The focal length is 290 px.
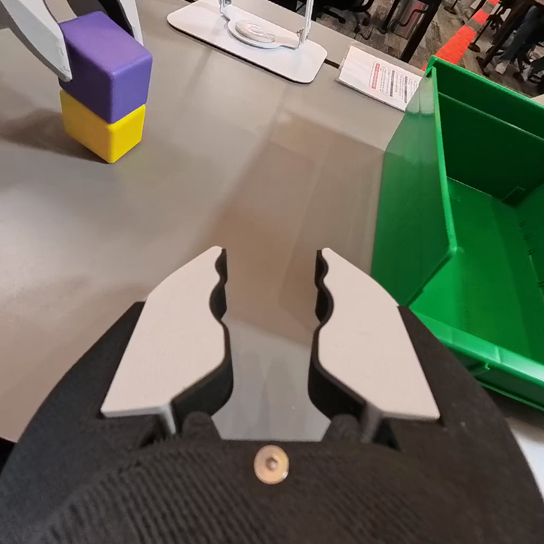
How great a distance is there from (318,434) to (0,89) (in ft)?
1.244

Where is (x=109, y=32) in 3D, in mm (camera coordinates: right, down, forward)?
(-102, -153, 179)

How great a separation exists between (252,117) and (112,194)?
0.190 meters

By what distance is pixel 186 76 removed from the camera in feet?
1.111

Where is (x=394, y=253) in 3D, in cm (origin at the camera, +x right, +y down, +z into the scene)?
(8.8, -1.4, 20.3)

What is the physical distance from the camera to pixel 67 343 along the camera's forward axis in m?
0.163

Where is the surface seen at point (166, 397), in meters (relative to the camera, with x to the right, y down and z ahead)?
(-0.024, 0.028, 0.066)

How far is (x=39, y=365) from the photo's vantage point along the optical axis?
0.154m

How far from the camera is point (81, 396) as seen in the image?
66 millimetres

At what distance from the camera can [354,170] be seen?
0.326 metres

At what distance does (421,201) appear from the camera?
0.184 m

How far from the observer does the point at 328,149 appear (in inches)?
13.18

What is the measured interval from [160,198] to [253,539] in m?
0.233

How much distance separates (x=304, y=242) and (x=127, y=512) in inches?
8.61

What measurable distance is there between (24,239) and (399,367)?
230 millimetres

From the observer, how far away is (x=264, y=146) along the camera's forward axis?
1.005 feet

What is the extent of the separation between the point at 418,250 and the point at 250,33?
447 mm

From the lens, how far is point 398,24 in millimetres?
3041
